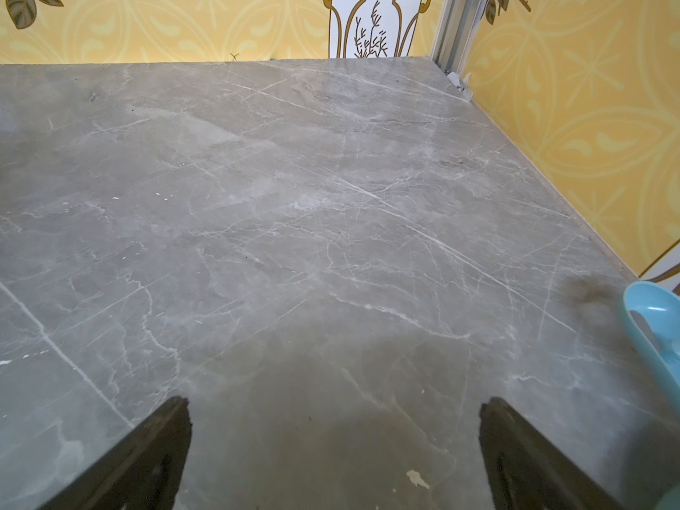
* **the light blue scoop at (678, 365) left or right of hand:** right
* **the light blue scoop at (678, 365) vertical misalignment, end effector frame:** 3 centimetres down
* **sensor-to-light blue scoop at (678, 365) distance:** 15 centimetres
